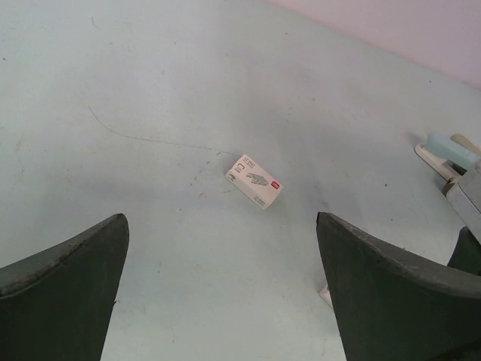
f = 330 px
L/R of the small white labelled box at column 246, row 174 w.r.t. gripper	right
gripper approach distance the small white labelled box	136 mm
